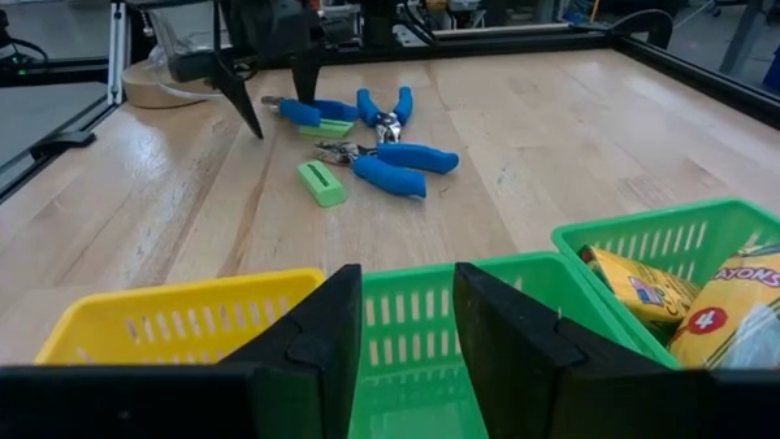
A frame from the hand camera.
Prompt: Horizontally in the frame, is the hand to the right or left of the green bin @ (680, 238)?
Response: Left

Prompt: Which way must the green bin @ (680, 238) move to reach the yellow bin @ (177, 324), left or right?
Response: Left

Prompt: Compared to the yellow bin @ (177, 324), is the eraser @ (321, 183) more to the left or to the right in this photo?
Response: Right

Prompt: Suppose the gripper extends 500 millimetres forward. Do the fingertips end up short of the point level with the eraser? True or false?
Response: False

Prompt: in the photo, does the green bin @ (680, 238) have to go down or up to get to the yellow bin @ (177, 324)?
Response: Down

